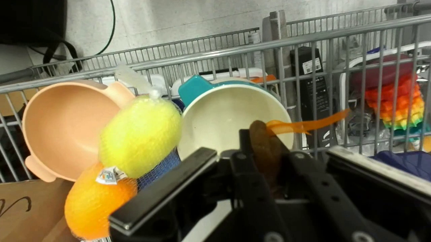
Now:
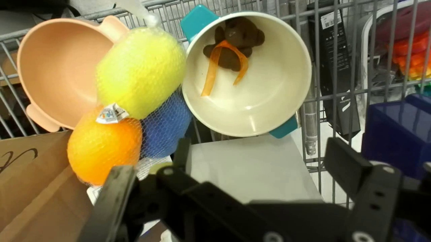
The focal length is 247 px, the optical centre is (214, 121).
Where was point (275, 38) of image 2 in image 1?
[261, 104]
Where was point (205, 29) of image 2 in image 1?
[200, 96]
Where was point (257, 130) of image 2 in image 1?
hidden
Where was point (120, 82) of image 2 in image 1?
[122, 148]
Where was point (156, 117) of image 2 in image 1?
[152, 174]
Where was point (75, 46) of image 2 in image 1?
[77, 101]
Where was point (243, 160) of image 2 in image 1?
hidden
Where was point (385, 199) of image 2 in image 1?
on the gripper
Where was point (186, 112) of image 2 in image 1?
hidden
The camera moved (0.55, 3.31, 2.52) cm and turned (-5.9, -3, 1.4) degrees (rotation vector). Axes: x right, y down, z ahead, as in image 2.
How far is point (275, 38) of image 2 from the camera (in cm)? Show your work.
Same point in image 1: (261, 104)
Lens distortion: small
With the camera's turn undone = (261, 104) rotated by (5.9, 3, -1.4) degrees = (274, 76)
Disparity in y = 76 - 38 = 38 px
Pixels from centre = 76 - 121 = -45 px
Depth = (focal length * move down - pixels from centre * move ahead) / disparity = (247 * 3.31 - (-45) * 2.52) / 38 = (817.57 - (-113.4)) / 38 = 930.97 / 38 = 24.5 cm
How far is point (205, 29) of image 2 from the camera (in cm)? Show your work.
Same point in image 1: (200, 96)
Lens distortion: small
With the camera's turn undone = (200, 96) rotated by (5.9, 3, -1.4) degrees = (212, 70)
Disparity in y = 70 - 29 = 41 px
Pixels from centre = 70 - 121 = -51 px
Depth = (focal length * move down - pixels from centre * move ahead) / disparity = (247 * 3.31 - (-51) * 2.52) / 41 = (817.57 - (-128.52)) / 41 = 946.09 / 41 = 23.1 cm
